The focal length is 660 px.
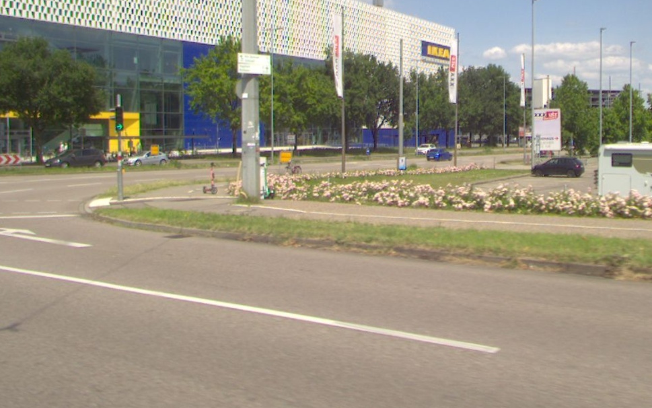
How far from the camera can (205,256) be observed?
32.2ft

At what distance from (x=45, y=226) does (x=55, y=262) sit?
6.03 m

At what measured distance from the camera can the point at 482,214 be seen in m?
13.8

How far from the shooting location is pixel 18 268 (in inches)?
359

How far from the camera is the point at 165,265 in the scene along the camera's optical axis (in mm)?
9064

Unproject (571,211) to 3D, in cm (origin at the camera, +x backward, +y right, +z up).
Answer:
(-1293, 496, -16)

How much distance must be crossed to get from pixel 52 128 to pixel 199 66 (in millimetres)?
20938

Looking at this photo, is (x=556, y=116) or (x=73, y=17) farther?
(x=73, y=17)

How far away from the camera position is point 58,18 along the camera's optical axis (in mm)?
80242

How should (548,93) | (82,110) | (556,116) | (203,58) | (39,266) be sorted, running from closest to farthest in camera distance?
(39,266) < (82,110) < (556,116) < (548,93) < (203,58)

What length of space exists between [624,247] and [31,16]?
81603 millimetres

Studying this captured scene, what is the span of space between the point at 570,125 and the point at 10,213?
6783 centimetres

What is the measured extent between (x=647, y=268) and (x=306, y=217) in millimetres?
7184

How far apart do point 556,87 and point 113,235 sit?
7193 cm

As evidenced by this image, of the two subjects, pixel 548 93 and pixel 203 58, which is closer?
pixel 548 93

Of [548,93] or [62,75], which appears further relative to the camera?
[548,93]

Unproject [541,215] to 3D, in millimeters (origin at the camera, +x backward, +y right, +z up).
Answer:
(-13306, 4454, -230)

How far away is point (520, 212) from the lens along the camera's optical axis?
13741 millimetres

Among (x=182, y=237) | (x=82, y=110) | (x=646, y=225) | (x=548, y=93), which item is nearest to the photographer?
(x=646, y=225)

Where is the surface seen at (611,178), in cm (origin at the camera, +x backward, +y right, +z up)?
(-2445, 1098, 90)

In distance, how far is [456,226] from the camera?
11703mm

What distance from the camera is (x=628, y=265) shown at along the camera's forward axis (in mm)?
7602

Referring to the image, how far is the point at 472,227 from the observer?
10852 millimetres
